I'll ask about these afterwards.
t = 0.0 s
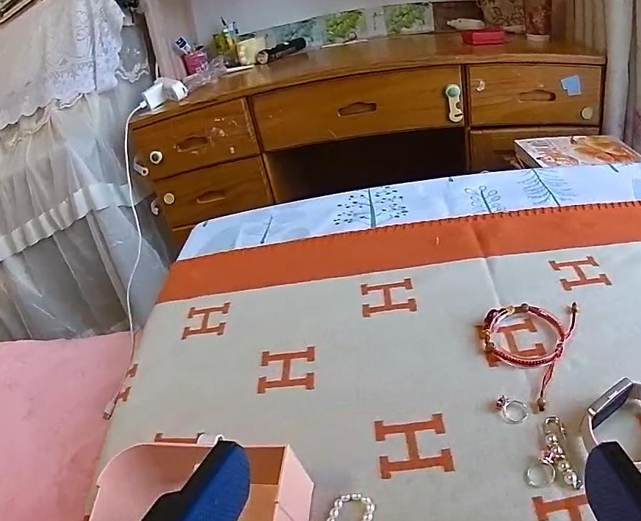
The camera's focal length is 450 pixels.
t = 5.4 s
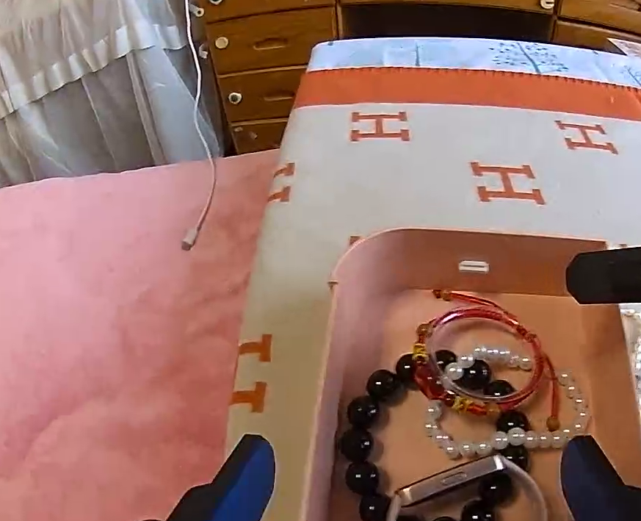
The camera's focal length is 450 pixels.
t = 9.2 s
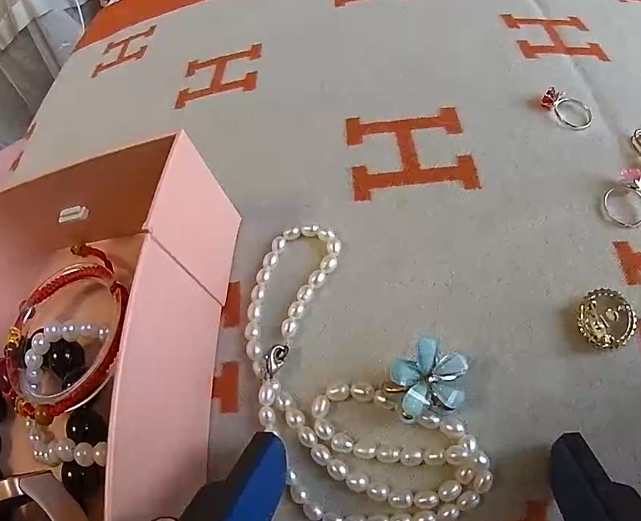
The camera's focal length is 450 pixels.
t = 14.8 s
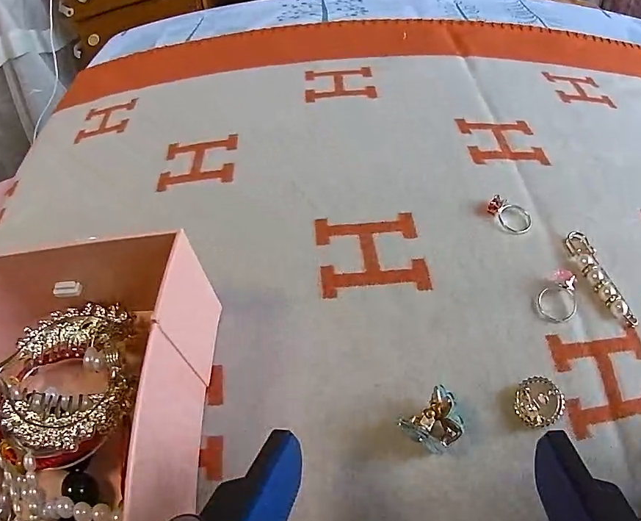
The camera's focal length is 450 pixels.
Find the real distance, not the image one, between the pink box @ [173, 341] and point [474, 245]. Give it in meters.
0.132m
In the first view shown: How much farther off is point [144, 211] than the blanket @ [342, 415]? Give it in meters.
0.962m
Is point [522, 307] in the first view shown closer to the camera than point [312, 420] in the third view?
No
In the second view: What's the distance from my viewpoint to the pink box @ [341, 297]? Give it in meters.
0.198m
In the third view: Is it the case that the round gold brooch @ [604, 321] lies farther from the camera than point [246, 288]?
No
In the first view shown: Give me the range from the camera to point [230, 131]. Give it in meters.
1.074m
